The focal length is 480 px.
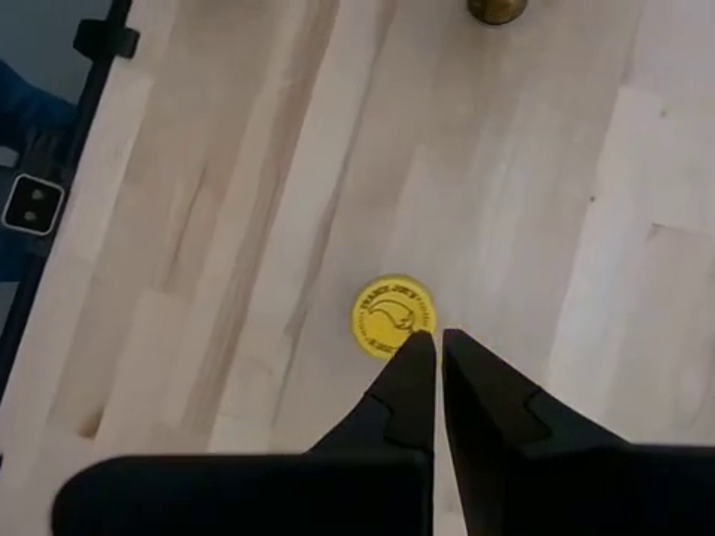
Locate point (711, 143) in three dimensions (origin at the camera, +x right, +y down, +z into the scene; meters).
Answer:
(0.267, -0.094, 0.346)

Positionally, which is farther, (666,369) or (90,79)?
(90,79)

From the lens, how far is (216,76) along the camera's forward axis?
16.36 inches

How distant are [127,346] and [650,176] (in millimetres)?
435

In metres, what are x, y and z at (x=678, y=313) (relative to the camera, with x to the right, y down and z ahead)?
(0.236, 0.033, 0.339)

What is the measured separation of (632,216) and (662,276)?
0.161 feet

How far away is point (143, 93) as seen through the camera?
0.425 m

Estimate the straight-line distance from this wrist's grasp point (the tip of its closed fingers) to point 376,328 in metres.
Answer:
0.160

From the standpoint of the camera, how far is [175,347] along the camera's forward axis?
0.398 meters

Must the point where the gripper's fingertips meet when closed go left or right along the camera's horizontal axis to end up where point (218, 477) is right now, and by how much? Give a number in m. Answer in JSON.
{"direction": "left", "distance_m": 0.027}

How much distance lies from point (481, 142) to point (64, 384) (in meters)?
0.395

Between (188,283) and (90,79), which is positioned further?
(90,79)

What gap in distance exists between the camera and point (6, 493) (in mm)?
409

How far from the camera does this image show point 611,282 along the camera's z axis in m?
0.348

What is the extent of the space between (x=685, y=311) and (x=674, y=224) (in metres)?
0.066

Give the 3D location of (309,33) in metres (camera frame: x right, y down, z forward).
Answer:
(-0.040, -0.197, 0.406)

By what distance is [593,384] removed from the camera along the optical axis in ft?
1.127

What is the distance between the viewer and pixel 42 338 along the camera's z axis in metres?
0.418

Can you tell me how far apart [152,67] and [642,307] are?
1.462ft

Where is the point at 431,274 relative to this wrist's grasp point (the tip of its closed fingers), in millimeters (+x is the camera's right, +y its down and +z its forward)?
(41, -14, 262)

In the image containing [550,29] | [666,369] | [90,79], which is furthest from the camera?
[90,79]

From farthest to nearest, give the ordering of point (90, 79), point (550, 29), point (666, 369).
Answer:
point (90, 79)
point (550, 29)
point (666, 369)

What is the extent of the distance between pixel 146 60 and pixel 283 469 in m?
0.473

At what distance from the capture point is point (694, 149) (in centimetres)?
34.8

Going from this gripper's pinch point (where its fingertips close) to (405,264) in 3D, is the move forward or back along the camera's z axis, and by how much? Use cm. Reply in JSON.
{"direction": "forward", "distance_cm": 26.6}

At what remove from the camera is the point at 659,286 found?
343 mm

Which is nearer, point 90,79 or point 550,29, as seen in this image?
point 550,29
